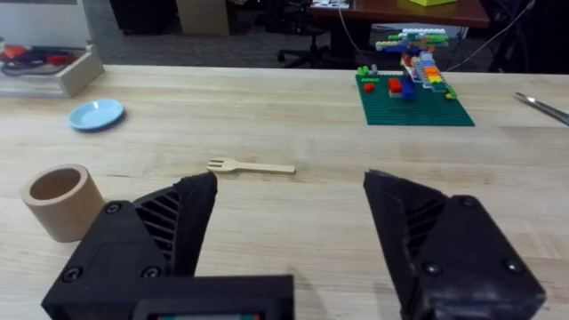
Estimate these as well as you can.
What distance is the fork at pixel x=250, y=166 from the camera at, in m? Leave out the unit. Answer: 0.418
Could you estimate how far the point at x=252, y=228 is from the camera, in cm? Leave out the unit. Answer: 35.4
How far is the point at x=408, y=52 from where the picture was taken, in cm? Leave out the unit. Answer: 52.9
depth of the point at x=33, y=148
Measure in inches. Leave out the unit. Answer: 17.9
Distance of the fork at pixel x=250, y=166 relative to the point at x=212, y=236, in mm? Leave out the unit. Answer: 108
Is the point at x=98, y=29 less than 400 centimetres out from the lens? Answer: Yes.
